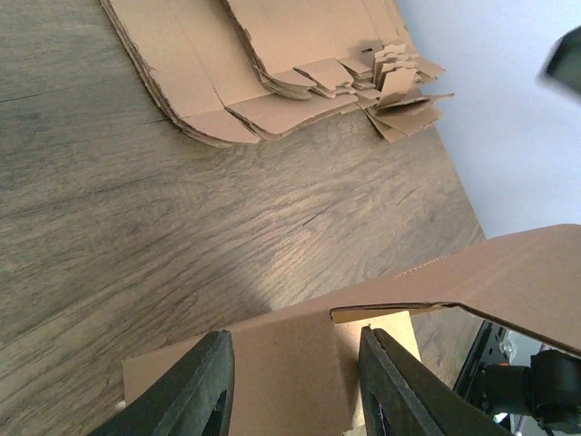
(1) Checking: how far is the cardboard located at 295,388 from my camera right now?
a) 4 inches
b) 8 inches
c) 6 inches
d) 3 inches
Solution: a
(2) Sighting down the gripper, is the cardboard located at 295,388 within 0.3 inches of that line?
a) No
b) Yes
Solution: a
